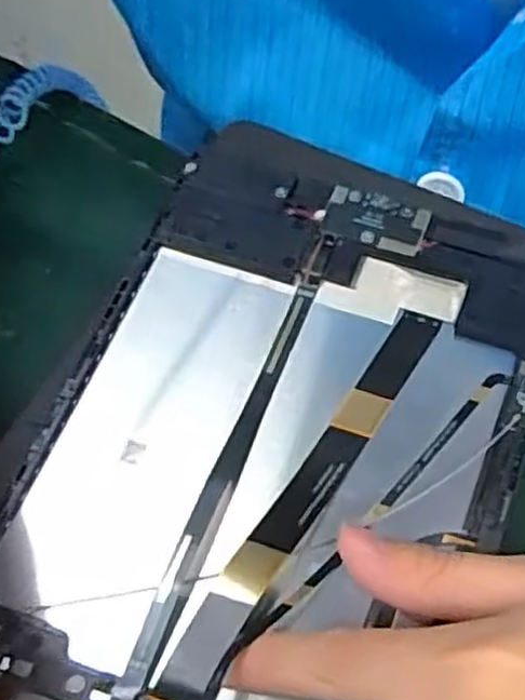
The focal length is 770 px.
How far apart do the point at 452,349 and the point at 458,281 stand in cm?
2.6

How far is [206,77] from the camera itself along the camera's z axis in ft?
1.052

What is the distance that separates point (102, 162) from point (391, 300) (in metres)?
0.147

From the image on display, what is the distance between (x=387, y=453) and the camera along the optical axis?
0.238m

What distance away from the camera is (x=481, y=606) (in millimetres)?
180

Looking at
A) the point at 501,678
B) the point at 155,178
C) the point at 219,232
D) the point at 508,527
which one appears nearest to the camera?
the point at 501,678

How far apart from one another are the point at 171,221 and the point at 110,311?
4.1cm

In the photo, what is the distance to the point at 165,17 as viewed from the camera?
30.4cm

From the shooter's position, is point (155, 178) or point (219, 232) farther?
point (155, 178)

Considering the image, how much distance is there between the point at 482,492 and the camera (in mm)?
226

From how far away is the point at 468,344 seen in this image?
9.92 inches

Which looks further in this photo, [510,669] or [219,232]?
[219,232]

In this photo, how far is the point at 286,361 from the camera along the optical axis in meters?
0.260

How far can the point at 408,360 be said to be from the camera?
0.829 ft

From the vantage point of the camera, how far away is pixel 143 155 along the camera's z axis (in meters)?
0.346

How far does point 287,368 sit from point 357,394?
2.6 cm

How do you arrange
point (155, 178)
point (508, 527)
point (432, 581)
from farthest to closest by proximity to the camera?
point (155, 178)
point (508, 527)
point (432, 581)

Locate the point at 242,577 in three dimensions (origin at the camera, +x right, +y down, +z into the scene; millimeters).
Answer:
(-5, 65, 216)

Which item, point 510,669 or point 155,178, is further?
point 155,178

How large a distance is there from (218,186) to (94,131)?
0.078 m

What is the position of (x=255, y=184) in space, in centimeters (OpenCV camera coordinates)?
(0.0, -5.9, 29.2)

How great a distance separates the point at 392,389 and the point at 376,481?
0.032 meters

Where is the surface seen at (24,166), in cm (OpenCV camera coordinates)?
(-9.3, -7.1, 34.2)
